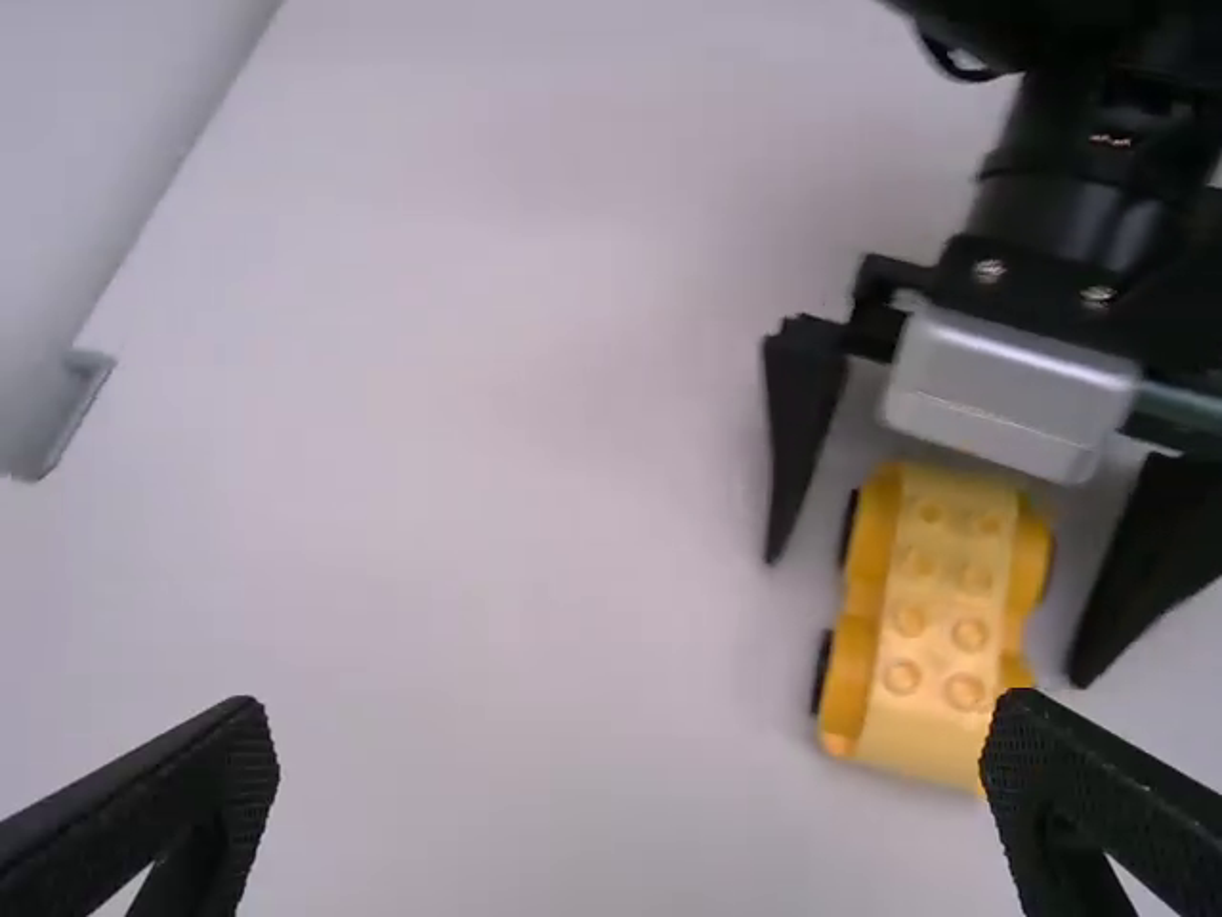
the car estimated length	9.1 cm
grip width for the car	5.3 cm
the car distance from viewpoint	20.7 cm
